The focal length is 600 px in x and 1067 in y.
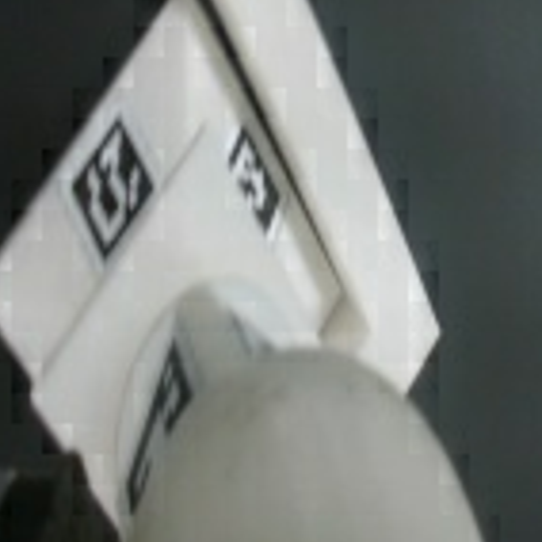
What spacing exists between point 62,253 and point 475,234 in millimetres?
159

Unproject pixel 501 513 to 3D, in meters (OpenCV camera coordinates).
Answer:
(0.103, 0.061, 0.267)

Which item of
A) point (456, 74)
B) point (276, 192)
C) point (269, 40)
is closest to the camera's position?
point (269, 40)

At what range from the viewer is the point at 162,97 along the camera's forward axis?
7.70 inches

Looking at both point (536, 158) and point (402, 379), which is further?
point (536, 158)

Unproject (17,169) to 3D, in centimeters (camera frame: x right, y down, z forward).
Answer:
(-8.1, -1.9, 20.1)

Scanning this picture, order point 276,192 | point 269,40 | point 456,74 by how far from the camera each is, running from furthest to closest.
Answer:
point 456,74, point 276,192, point 269,40

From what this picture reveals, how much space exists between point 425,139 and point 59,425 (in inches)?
5.87

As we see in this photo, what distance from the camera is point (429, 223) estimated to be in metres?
0.240

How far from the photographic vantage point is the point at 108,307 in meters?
0.150

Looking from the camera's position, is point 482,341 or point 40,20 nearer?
point 40,20

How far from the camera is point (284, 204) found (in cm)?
21.2

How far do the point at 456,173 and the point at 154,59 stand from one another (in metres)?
0.123

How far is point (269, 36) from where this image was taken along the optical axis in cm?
18.7

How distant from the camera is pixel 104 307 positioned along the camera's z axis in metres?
0.149

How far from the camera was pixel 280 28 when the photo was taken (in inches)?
7.39

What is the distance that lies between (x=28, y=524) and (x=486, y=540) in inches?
9.17

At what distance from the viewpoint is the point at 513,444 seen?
0.264m

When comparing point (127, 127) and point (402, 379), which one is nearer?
point (127, 127)

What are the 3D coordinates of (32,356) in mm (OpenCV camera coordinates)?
(-73, 15, 196)

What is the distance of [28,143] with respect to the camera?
20.1 cm

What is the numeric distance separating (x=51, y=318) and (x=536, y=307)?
0.640 feet
